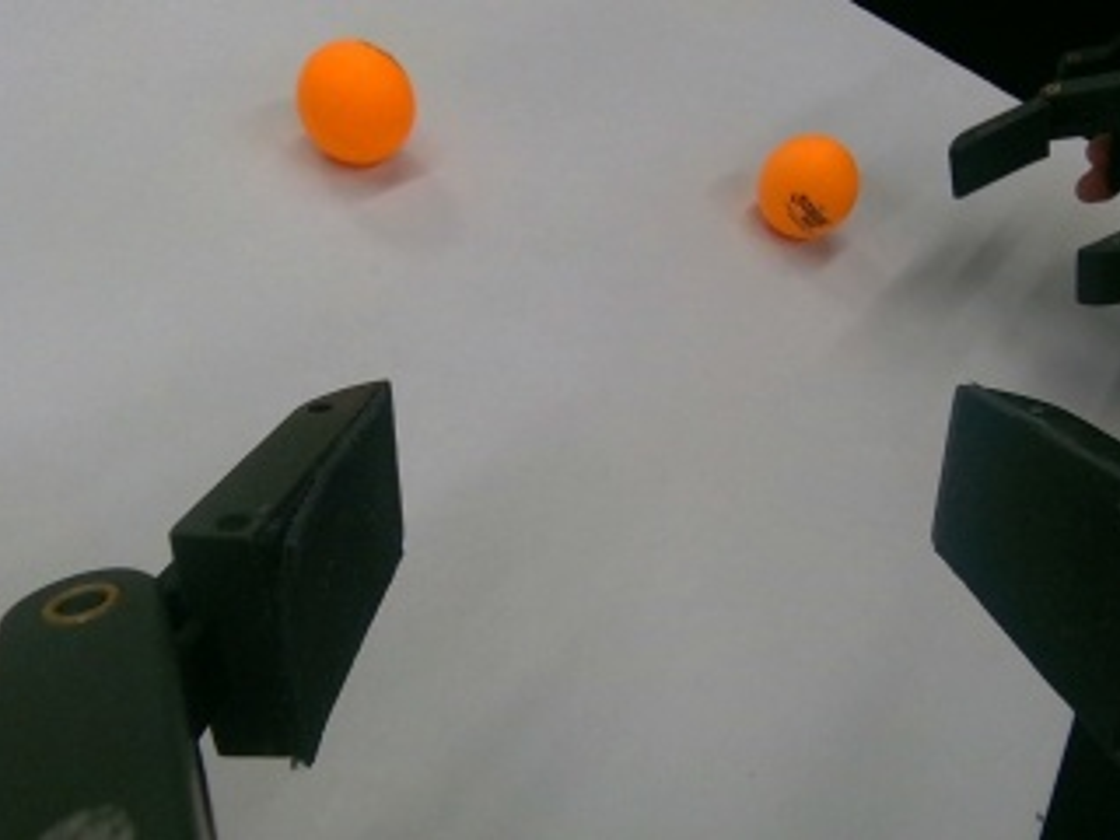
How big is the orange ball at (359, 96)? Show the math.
True size ≈ 3.8 cm
Endpoints: (314, 142), (393, 63)
Apparent size = sqrt((393 - 314)^2 + (142 - 63)^2) = 112 px
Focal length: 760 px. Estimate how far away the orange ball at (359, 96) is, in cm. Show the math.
Depth = focal length * true size / apparent size = 760 * 3.8 / 112 = 25.8 cm
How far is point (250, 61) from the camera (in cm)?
29.4
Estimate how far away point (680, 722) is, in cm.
19.0
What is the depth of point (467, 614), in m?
0.192
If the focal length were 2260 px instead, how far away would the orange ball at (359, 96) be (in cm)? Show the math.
Depth = focal length * true size / apparent size = 2260 * 3.8 / 112 = 76.7 cm
